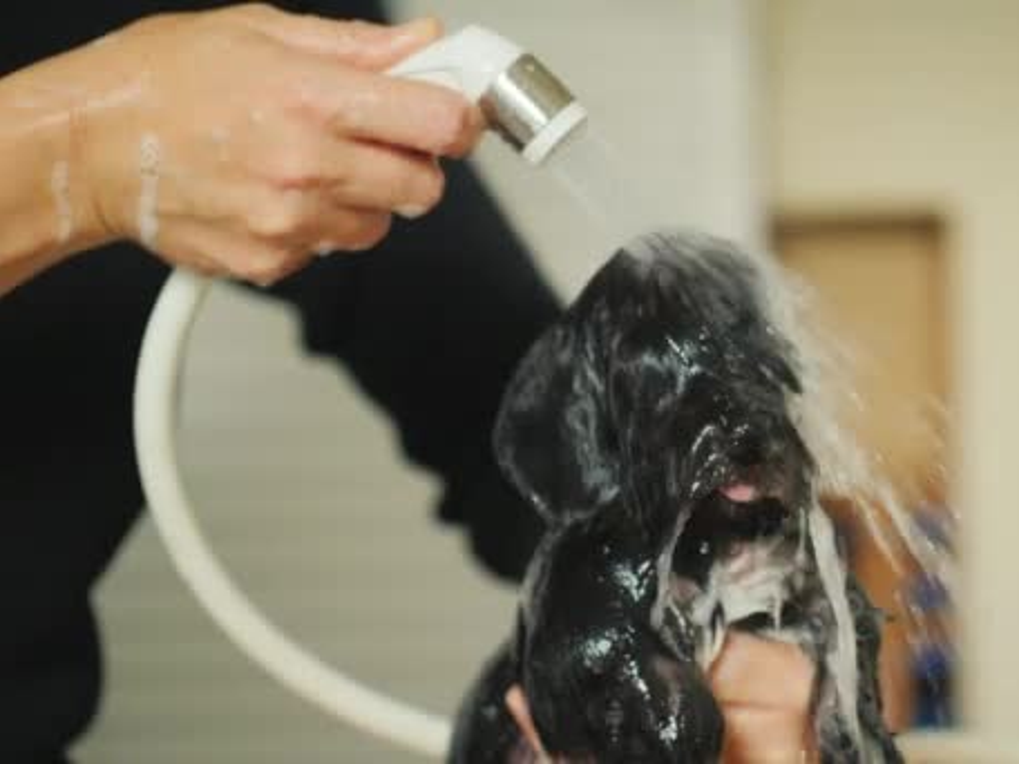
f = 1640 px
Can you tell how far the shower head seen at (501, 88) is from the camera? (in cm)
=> 82.6 cm, roughly.
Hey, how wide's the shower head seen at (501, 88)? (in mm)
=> 38 mm
